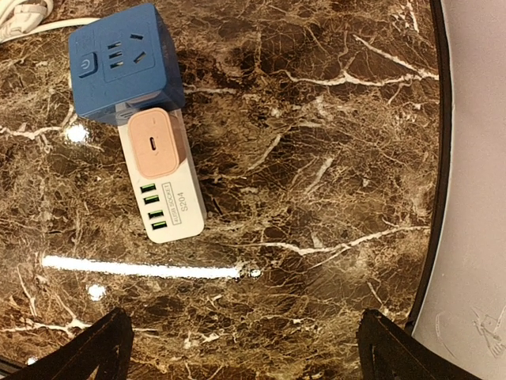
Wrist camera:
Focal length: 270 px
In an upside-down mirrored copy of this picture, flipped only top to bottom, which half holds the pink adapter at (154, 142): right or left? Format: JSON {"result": "left"}
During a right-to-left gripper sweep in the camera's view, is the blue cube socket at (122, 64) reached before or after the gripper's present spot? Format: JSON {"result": "after"}
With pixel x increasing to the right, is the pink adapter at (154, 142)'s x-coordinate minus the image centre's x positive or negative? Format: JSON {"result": "negative"}
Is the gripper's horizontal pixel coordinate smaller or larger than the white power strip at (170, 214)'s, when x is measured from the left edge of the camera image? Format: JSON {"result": "larger"}
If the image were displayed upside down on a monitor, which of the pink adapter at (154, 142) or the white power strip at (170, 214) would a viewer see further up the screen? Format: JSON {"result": "the white power strip"}
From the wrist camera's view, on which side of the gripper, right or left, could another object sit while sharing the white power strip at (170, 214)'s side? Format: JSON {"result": "left"}
